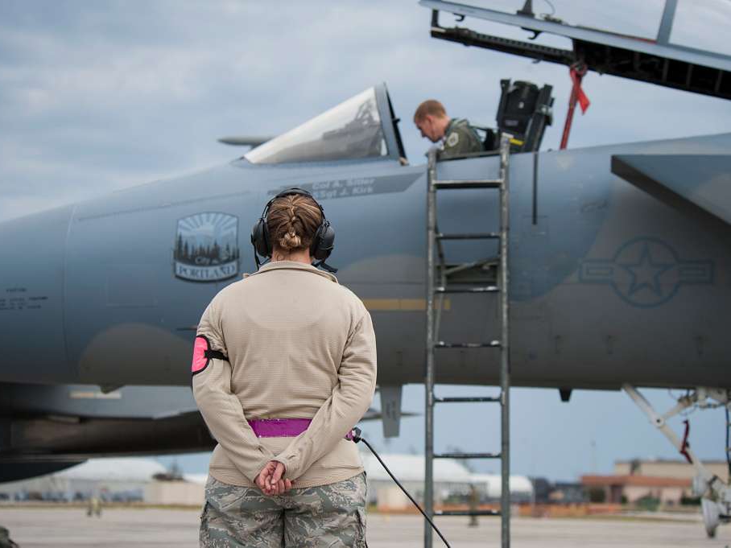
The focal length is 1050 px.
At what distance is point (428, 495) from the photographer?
6.95 m

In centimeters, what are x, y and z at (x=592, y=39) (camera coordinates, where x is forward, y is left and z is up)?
(765, -165, 170)

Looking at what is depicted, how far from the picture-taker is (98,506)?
3648cm

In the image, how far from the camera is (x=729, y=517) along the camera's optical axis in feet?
25.0

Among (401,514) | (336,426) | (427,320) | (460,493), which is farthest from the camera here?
(460,493)

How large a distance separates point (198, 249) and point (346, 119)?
63.1 inches

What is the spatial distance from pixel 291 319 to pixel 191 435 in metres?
19.2

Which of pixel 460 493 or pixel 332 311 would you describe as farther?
pixel 460 493

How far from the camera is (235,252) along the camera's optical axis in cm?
749

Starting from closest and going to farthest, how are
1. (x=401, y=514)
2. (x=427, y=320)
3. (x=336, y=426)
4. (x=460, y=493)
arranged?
1. (x=336, y=426)
2. (x=427, y=320)
3. (x=401, y=514)
4. (x=460, y=493)

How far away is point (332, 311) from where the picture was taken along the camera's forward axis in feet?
10.8

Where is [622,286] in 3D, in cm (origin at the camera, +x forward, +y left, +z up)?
(727, -178, -9)

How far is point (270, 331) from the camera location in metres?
3.25

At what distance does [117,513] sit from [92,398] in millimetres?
24156

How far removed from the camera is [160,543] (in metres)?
15.2

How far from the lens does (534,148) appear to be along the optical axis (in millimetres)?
8275

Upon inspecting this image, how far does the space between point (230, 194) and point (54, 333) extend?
63.8 inches

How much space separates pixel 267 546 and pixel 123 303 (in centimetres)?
461

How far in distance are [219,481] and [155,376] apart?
4.76 m

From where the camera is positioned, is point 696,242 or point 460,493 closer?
point 696,242

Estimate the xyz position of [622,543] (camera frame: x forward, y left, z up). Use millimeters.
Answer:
(16505, -4038, -4234)

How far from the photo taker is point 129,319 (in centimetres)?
760

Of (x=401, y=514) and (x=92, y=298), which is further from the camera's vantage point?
(x=401, y=514)
